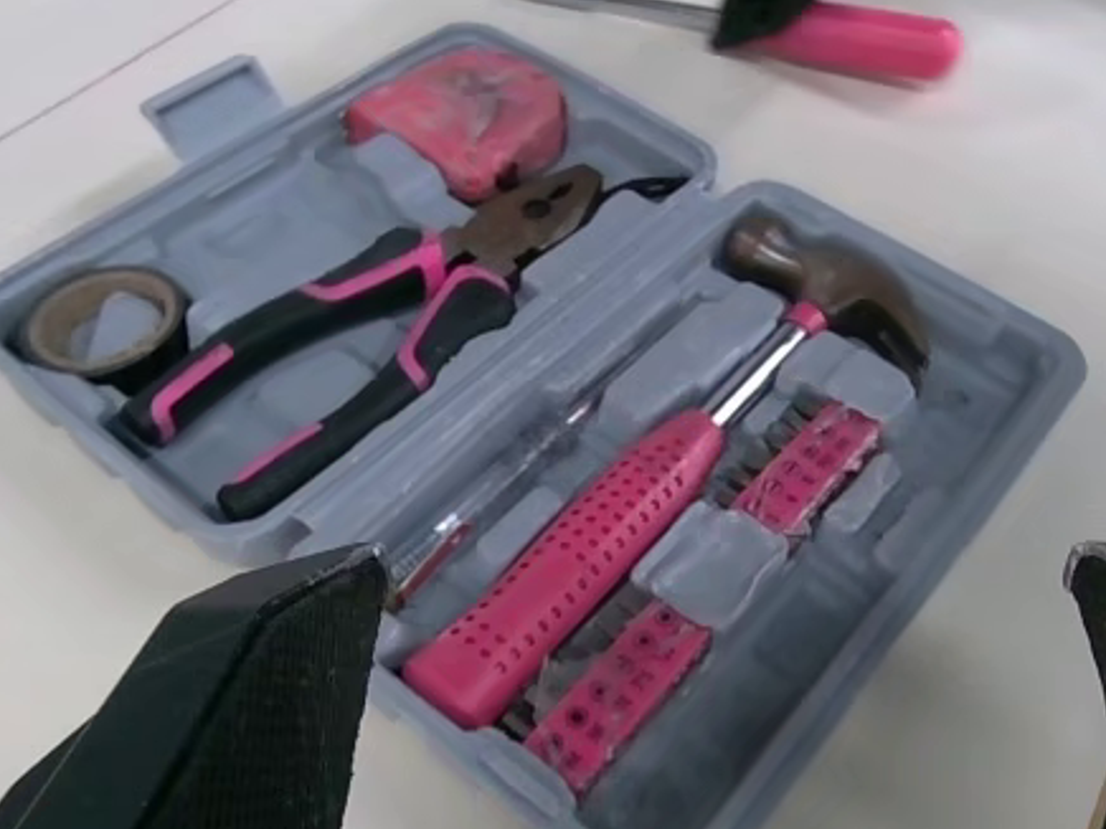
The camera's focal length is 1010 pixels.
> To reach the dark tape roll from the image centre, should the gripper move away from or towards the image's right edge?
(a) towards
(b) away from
(b) away from
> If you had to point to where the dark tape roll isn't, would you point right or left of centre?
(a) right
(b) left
(a) right
